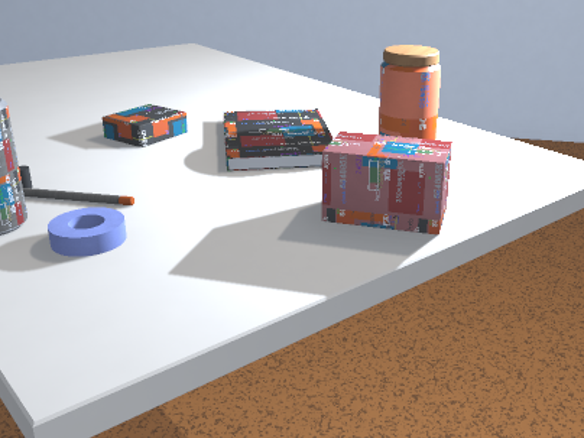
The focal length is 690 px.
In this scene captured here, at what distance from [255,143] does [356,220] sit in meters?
0.238

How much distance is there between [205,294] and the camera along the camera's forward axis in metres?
0.569

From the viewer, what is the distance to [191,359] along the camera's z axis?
0.494 metres

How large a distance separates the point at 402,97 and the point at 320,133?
0.127 metres

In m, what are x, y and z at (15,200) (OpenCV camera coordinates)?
(-0.258, -0.019, 0.676)

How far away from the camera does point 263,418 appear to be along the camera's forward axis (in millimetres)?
1790

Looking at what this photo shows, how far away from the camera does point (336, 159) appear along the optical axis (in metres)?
0.660

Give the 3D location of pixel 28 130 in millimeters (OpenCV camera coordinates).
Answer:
(-358, -122, 979)

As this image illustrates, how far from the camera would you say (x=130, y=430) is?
1.775m

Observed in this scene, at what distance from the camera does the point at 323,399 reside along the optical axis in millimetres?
1847

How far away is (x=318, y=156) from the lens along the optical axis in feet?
2.735

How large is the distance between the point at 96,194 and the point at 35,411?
0.332 meters

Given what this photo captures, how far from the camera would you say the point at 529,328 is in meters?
2.111

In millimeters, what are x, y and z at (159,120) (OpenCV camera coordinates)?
(-171, -130, 920)

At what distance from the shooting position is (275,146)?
33.73 inches

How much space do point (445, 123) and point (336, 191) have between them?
0.392 metres
